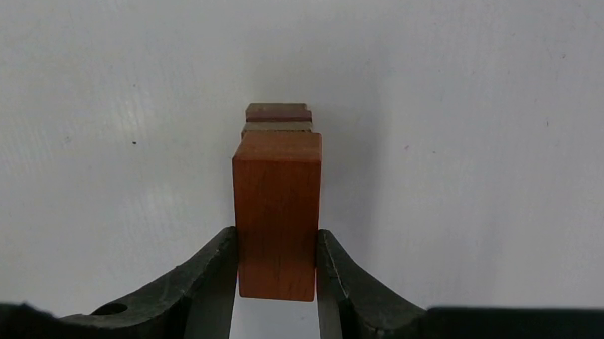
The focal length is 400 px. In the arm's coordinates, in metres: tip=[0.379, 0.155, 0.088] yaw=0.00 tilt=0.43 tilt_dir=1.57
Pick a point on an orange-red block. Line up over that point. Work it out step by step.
Orange-red block: at (277, 212)
Spot straight below the gripper: (276, 237)
Offset right in the image ~ 0.001 m
Offset up in the image ~ 0.011 m
Image right, in the arm's axes = (cos(yaw), sin(yaw)) = (cos(0.00), sin(0.00)) = (1.000, 0.000)
Image up, in the arm's axes = (-sin(yaw), cos(yaw)) = (0.000, 1.000)
Move = offset right * image right + offset up * image up = 0.001 * (1.000, 0.000) + 0.011 * (0.000, 1.000) = (0.001, 0.011) m
Target = tip + move = (0.379, 0.155) + (0.001, 0.011) = (0.380, 0.166) m
Distance to move = sqrt(0.001**2 + 0.011**2) = 0.011 m
Lined up before the move (within 0.02 m)? 0.011 < 0.02, so yes
